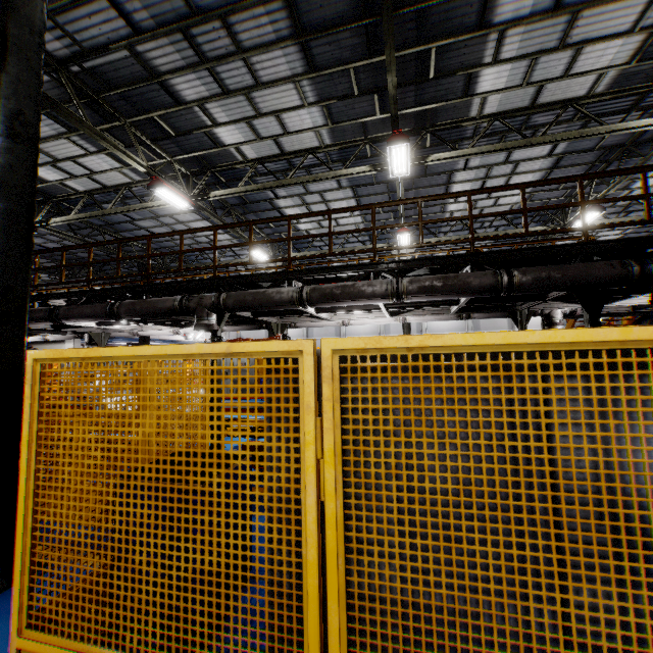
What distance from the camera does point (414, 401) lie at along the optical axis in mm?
1646

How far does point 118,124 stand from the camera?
30.3 ft

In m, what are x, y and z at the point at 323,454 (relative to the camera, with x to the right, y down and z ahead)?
(-0.01, 0.63, 1.61)

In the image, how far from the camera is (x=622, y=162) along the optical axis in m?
12.4

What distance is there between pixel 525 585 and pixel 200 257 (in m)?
24.0

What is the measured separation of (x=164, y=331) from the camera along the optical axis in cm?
1334

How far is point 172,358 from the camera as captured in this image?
6.23 feet

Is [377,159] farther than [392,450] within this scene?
Yes

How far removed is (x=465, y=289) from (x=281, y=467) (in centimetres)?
547

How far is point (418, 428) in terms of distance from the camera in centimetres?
154

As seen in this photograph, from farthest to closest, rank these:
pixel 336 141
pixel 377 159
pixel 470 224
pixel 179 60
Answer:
pixel 377 159 > pixel 336 141 > pixel 179 60 > pixel 470 224

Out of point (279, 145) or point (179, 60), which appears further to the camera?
point (279, 145)

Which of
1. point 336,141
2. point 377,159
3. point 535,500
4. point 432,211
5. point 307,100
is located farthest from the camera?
point 432,211

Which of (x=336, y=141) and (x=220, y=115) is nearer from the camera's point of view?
(x=220, y=115)

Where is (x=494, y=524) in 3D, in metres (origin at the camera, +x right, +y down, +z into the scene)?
(0.73, 0.87, 1.43)

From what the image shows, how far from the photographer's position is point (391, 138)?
28.3 ft

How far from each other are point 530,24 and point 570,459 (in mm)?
9654

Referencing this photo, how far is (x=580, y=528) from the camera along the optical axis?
4.43 feet

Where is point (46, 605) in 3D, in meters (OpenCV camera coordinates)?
(-1.70, 1.70, 1.99)

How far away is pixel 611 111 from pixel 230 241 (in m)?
17.3

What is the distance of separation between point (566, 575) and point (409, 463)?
0.78 meters

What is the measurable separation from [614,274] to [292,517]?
264 inches

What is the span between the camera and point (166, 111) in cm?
916
